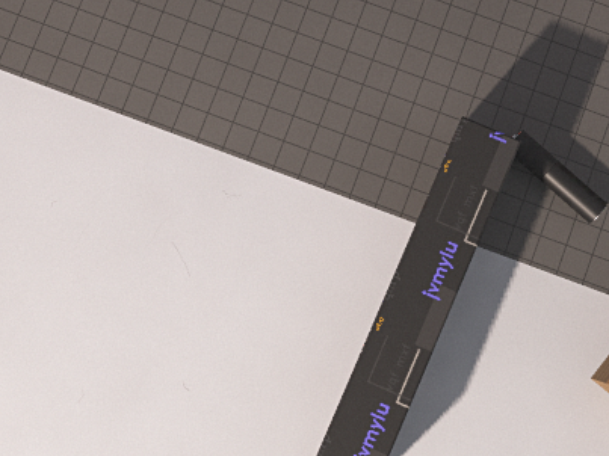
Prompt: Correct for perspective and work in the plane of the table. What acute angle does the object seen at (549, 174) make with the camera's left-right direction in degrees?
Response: 43

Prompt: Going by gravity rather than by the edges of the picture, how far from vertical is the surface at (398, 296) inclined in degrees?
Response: 90

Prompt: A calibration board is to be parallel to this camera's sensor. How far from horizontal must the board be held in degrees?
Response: 6

